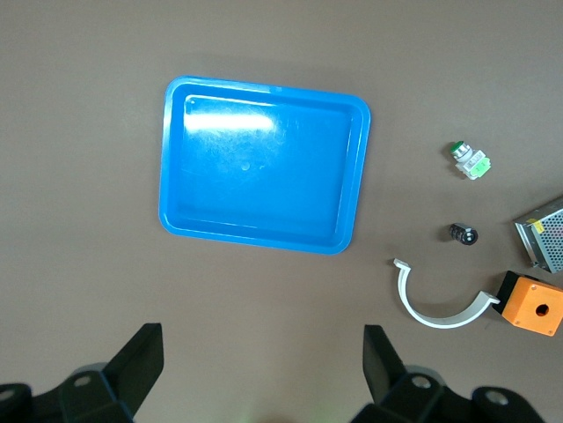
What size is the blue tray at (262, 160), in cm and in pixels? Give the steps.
Physical span: about 33.2 cm
Edges: (162, 153), (360, 177)
Apparent span = sqrt((360 - 162)^2 + (177 - 153)^2) = 199 px
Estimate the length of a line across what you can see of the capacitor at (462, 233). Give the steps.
Physical span: about 4.6 cm
Edges: (451, 227), (476, 240)
Apparent span = sqrt((476 - 451)^2 + (240 - 227)^2) = 28 px
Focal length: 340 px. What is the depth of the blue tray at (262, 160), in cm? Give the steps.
Depth = focal length * physical span / apparent span = 340 * 33.2 / 199 = 56.7 cm
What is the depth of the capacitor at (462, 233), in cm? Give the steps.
Depth = focal length * physical span / apparent span = 340 * 4.6 / 28 = 55.9 cm
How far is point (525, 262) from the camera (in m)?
0.605
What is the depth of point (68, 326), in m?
0.662
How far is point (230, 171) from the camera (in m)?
0.593
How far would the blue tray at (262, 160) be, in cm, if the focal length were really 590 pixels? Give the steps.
Depth = focal length * physical span / apparent span = 590 * 33.2 / 199 = 98.4 cm
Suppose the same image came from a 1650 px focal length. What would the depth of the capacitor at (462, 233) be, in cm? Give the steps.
Depth = focal length * physical span / apparent span = 1650 * 4.6 / 28 = 271.1 cm
